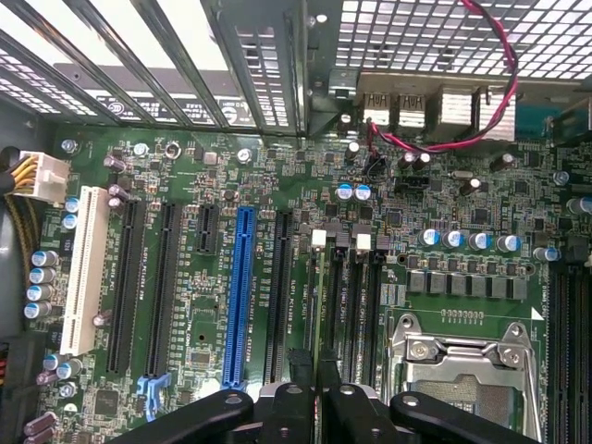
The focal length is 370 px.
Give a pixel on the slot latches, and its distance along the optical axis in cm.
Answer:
(319, 239), 17.9 cm

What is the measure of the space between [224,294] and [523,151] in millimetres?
181

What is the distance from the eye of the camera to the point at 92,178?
0.205 m

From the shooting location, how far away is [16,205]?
0.188 m

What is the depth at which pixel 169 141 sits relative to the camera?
20.6 cm

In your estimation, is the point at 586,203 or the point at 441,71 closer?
the point at 441,71

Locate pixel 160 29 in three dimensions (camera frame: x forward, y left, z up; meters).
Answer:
(0.114, 0.043, 0.062)

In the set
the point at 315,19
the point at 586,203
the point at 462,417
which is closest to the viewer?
the point at 462,417

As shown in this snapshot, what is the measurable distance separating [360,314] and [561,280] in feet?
0.347

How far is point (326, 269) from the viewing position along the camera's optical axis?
0.636 ft

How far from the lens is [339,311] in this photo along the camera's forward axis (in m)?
0.192

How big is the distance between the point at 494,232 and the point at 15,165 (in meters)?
0.246

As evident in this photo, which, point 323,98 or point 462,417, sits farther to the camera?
point 323,98

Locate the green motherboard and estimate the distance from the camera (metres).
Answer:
(434, 199), 0.197 metres

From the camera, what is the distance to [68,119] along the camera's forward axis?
202 millimetres

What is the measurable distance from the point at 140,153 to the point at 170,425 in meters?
0.163

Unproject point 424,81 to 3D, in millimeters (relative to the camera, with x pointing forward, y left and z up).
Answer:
(171, -61, 68)

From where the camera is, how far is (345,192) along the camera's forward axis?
7.50 inches

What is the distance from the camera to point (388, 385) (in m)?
0.186
